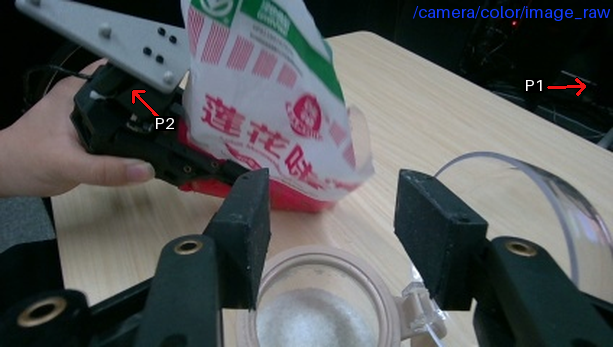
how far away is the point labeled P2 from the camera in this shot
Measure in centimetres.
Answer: 18.3
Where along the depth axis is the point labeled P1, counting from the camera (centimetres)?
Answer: 172.0
